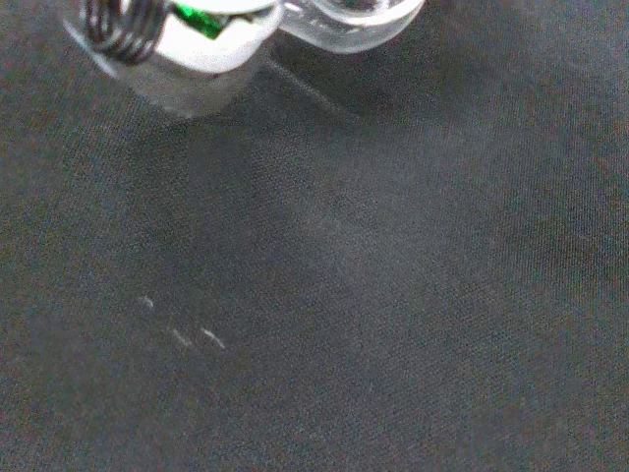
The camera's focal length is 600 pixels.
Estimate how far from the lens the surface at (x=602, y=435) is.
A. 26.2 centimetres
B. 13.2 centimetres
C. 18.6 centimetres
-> B
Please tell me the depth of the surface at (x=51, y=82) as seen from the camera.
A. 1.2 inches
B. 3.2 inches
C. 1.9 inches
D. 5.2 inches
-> D
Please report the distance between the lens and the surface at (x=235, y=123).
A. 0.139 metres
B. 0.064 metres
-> A
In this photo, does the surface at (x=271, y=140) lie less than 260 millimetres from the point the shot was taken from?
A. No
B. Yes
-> B
